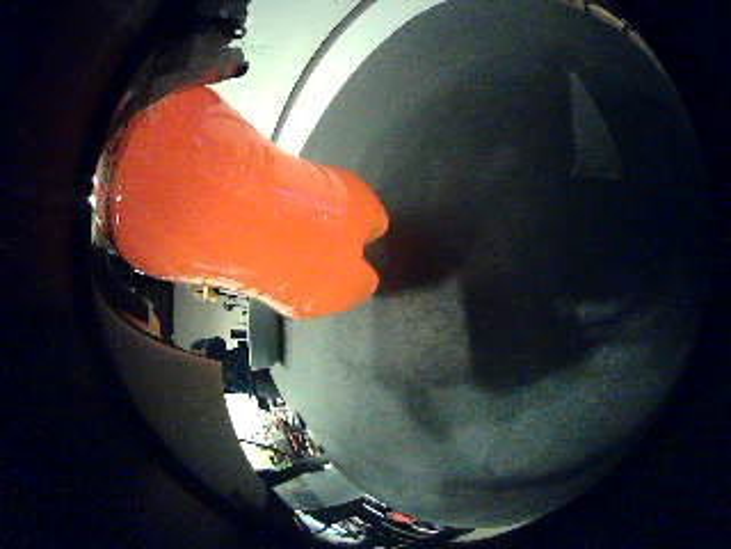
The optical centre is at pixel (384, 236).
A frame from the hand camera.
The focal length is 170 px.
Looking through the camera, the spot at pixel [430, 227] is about 8.4 cm away.
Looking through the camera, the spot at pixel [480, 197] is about 6.9 cm away.
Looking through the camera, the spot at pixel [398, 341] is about 8.1 cm away.
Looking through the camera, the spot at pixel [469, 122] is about 8.1 cm away.
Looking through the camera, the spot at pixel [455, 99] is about 9.1 cm away.
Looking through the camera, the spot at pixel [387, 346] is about 8.5 cm away.
